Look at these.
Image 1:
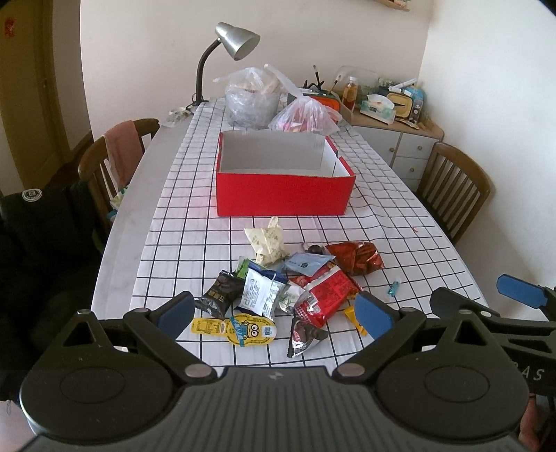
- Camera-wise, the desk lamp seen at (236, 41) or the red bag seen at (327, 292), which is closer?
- the red bag
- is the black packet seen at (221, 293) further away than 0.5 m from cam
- no
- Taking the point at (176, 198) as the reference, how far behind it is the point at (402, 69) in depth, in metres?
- 0.592 m
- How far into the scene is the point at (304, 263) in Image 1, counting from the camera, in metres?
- 0.420 m
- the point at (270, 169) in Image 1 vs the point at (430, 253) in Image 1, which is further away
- the point at (270, 169) in Image 1
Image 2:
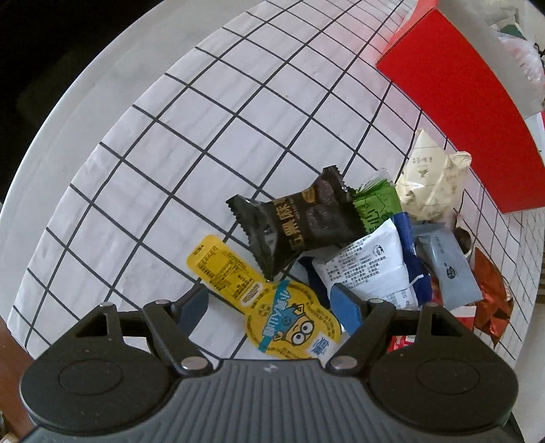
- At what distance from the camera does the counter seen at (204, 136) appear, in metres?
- 0.171 m
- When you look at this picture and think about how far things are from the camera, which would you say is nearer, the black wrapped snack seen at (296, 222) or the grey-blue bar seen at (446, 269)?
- the black wrapped snack
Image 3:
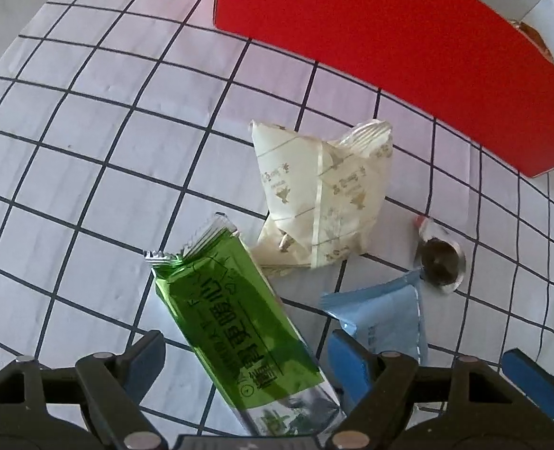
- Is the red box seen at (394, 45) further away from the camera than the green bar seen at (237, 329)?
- yes
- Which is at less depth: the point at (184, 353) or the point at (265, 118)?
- the point at (184, 353)
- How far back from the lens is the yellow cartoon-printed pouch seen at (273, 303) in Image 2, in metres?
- 0.160 m
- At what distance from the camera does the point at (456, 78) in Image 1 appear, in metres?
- 0.929 m
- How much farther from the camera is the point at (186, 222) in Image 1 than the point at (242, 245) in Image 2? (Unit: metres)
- 0.343 m
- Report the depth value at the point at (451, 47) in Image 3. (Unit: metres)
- 0.164 m
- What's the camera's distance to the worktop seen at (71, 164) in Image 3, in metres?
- 0.171 m
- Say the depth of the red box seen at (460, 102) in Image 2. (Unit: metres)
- 0.182 m
